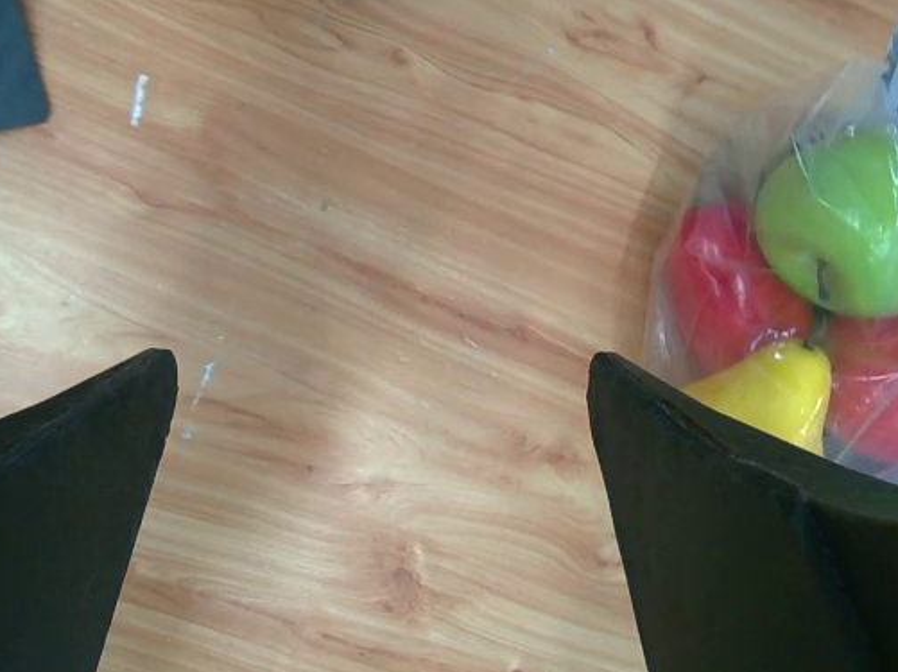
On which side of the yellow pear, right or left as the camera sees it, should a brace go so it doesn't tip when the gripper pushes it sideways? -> right
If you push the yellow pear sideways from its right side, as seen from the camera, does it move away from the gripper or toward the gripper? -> toward the gripper
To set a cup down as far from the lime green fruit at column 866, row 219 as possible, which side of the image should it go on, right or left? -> left
